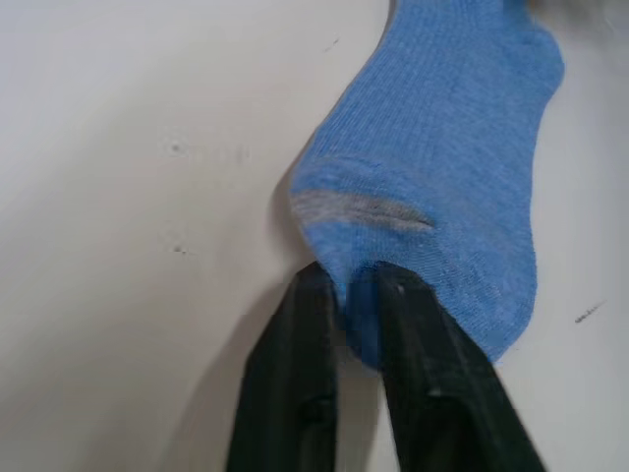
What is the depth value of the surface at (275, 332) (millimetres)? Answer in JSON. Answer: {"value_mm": 73}
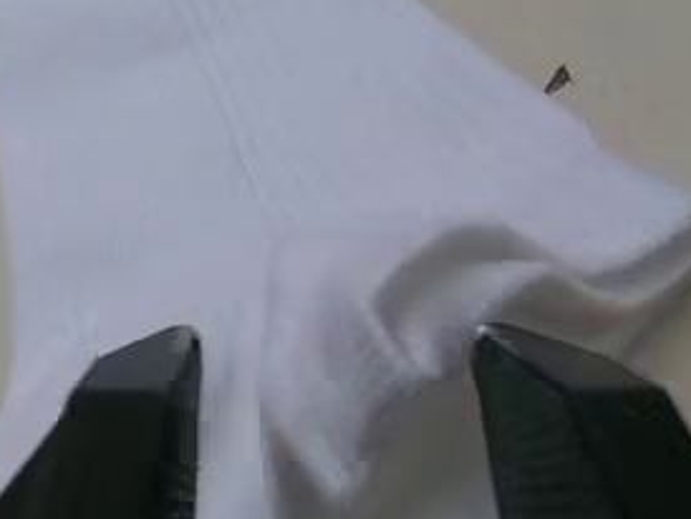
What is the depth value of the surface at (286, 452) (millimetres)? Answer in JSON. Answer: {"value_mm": 105}
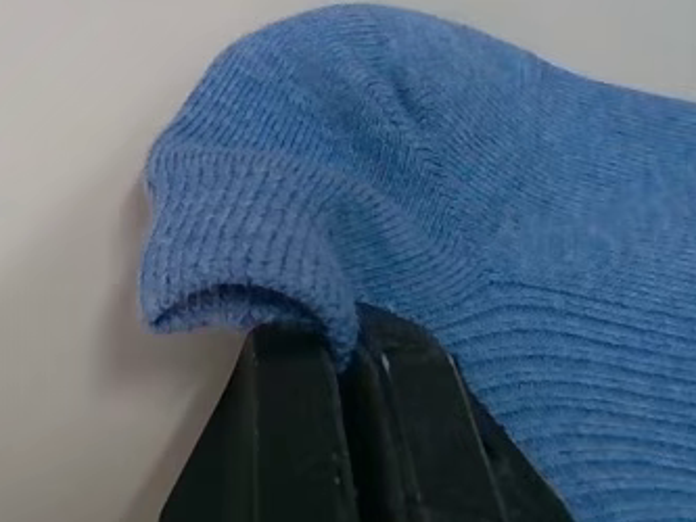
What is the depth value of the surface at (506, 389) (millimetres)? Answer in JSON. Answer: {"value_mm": 101}
